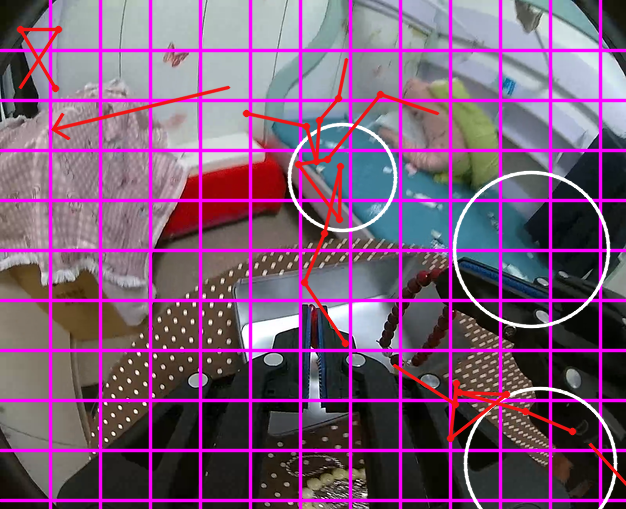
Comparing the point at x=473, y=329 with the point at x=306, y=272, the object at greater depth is the point at x=473, y=329.
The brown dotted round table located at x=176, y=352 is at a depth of 16.3 cm.
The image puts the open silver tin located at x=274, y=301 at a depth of 17.0 cm.
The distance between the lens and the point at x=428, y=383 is 6.4 cm.
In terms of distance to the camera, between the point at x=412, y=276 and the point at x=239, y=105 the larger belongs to the point at x=239, y=105.
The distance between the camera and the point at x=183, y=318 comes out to 18.4 cm.
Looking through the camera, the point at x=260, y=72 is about 97.2 cm away.
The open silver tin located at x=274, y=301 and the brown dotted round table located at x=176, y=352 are 9.7 cm apart.
